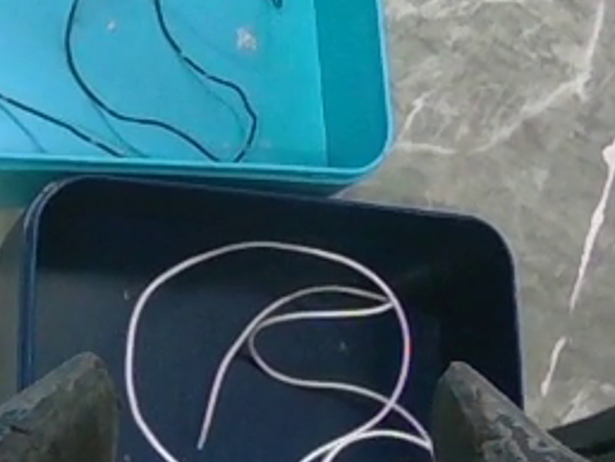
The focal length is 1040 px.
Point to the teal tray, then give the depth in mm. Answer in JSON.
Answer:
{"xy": [118, 173], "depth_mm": 346}

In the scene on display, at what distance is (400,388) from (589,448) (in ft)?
0.655

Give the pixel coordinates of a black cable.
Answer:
(72, 13)

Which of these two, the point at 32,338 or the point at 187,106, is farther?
the point at 187,106

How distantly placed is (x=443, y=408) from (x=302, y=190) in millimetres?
254

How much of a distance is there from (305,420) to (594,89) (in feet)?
0.757

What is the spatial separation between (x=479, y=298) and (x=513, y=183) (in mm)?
86

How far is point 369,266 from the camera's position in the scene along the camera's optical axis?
432 millimetres

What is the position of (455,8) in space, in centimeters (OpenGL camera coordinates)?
(7.0, 10.4, -48.8)

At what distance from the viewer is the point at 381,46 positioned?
1.303ft

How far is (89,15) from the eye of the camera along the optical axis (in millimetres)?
405

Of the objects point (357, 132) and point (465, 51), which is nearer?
point (357, 132)

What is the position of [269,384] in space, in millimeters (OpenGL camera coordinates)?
(-15, -60, -405)

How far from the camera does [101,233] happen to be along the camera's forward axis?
38.4cm

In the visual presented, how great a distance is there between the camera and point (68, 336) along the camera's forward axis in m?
0.375

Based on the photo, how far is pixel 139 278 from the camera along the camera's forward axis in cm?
39.2

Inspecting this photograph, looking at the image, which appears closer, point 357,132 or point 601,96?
point 357,132

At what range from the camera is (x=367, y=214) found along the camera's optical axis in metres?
0.383

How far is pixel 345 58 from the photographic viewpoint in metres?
0.422
